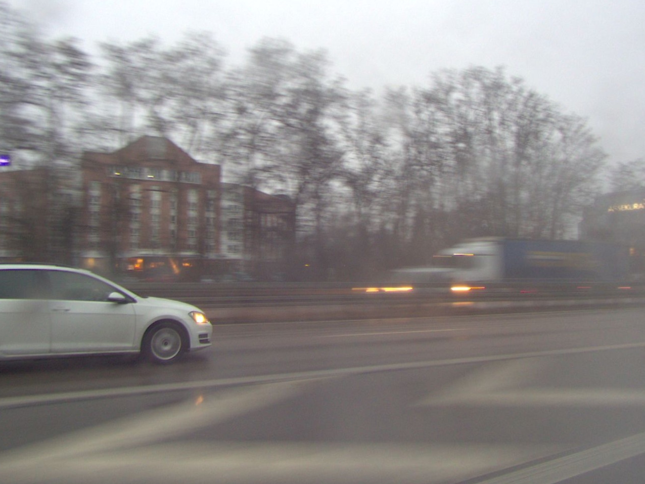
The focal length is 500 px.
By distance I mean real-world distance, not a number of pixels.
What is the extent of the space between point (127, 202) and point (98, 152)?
14.8 feet

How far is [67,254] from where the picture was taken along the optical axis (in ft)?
102

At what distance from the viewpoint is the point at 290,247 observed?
140 ft

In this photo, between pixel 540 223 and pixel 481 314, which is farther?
pixel 540 223

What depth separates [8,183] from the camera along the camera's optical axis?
33.4 metres

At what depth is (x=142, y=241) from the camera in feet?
102

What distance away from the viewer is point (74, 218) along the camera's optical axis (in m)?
34.3

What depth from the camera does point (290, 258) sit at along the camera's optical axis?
4245 centimetres

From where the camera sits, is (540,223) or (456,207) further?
(540,223)

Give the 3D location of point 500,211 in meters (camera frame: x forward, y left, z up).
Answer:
(54.77, -19.13, 3.16)

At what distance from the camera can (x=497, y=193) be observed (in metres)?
55.2

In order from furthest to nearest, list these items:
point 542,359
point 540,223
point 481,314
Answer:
point 540,223 > point 481,314 > point 542,359

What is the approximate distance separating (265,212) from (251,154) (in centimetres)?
558

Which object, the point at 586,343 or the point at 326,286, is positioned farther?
the point at 326,286

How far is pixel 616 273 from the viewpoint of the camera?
39.8m

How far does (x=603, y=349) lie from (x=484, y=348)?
7.49 ft

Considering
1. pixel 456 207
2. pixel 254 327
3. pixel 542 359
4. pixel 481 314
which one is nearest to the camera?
pixel 542 359

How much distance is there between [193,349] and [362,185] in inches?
1372

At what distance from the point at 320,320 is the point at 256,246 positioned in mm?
25521

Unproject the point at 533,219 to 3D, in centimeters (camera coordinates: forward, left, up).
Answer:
(4802, -1982, 198)

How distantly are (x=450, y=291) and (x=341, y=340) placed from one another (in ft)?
32.7

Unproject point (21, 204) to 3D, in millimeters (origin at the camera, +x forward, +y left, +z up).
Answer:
(31317, 19428, 2328)

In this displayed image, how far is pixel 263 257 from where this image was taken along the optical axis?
35.9 m
